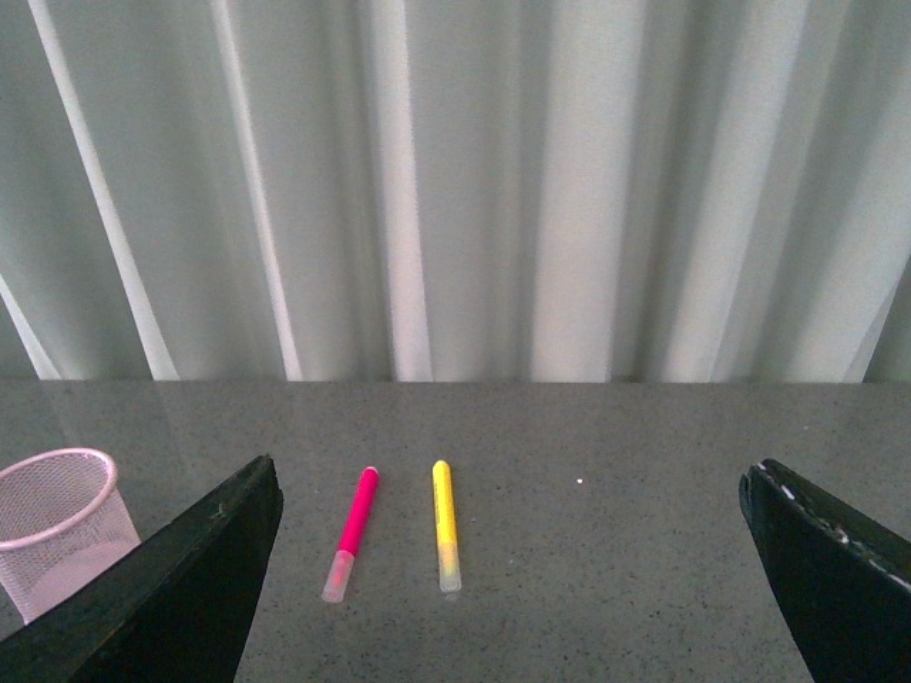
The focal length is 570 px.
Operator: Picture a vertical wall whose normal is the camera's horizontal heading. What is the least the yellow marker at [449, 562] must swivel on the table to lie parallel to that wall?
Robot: 86°
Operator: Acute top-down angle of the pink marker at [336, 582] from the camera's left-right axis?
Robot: 84°
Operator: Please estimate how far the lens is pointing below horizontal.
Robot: 28°
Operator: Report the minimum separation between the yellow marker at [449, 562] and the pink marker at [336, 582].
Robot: 5.1 centimetres
